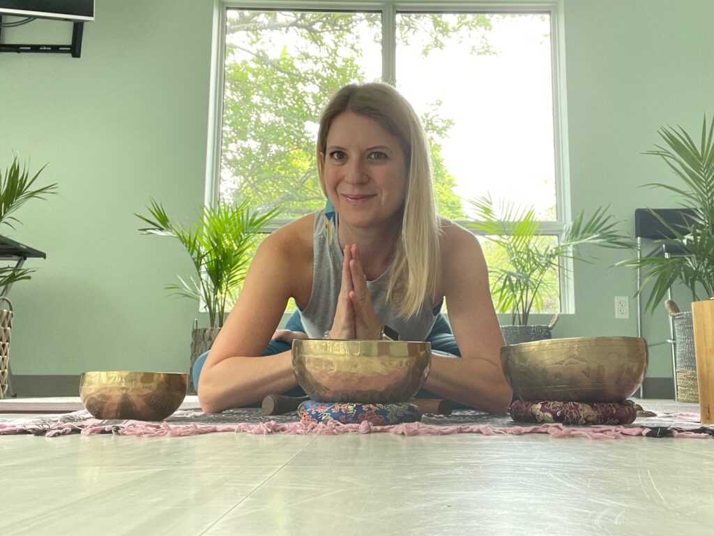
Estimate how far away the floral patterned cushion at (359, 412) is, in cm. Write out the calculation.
Edge pixels: (297, 413), (421, 414)
True size ~ 17.4 cm
Size in the image = sqrt((421 - 297)**2 + (414 - 413)**2) = 124 px
Focal length ~ 730 px
Distance from the camera = focal length * true size / size in the image = 730 * 17.4 / 124 = 102.4 cm
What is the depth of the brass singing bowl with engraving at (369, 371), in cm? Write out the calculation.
Edge pixels: (293, 371), (428, 373)
True size ~ 18.5 cm
Size in the image = sqrt((428 - 293)**2 + (373 - 371)**2) = 135 px
Distance from the camera = focal length * true size / size in the image = 730 * 18.5 / 135 = 100.0 cm
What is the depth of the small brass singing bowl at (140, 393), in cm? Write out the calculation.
Edge pixels: (79, 392), (186, 395)
True size ~ 16.0 cm
Size in the image = sqrt((186 - 79)**2 + (395 - 392)**2) = 107 px
Distance from the camera = focal length * true size / size in the image = 730 * 16.0 / 107 = 109.2 cm
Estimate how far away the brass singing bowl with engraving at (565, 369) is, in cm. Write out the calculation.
Edge pixels: (502, 368), (647, 368)
True size ~ 21.5 cm
Size in the image = 647 - 502 = 145 px
Distance from the camera = focal length * true size / size in the image = 730 * 21.5 / 145 = 108.2 cm
